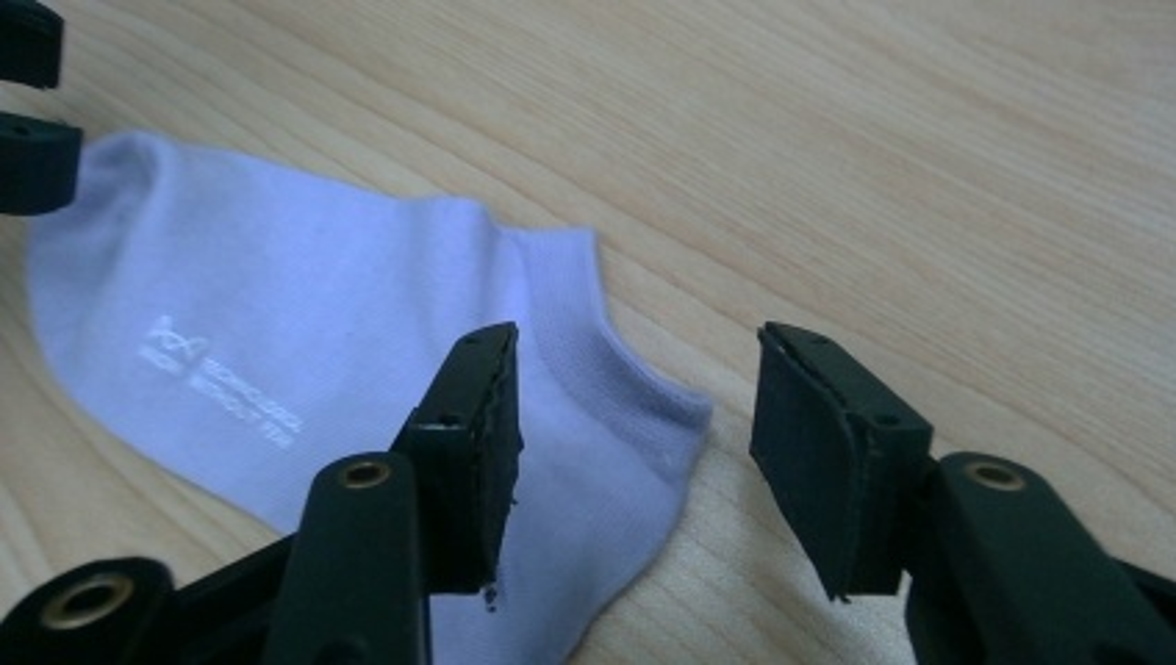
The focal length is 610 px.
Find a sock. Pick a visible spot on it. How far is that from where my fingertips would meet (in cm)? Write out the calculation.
Where the fingertips would meet: at (634, 367), depth: about 11.2 cm
Sock: at (259, 297), depth: about 14.8 cm
Ahead = object depth - fingertip depth = 14.8 - 11.2 = 3.6 cm
Right of the fingertips: about -8.9 cm
Down from the fingertips: about -1.5 cm
Distance = sqrt(ahead^2 + right^2 + down^2) = sqrt(3.6^2 + (-8.9)^2 + (-1.5)^2) = 9.7 cm
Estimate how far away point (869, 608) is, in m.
0.106
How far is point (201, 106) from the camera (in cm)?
19.1
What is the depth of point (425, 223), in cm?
14.2
